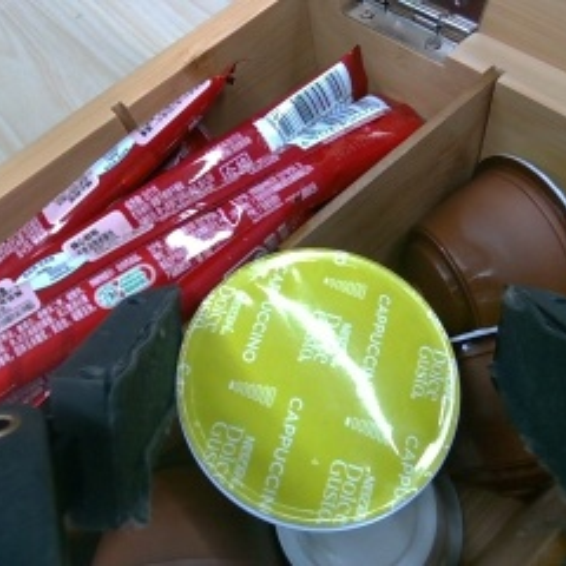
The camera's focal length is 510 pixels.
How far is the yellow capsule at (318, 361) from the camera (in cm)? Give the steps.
Actual size ~ 5.2 cm
Opposite edges: (318, 248), (318, 527)
Size in the image = 527 - 248 = 279 px
Depth = focal length * actual size / size in the image = 510 * 5.2 / 279 = 9.5 cm
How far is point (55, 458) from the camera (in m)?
0.057
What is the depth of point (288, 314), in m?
0.100
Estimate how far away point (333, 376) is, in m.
0.095
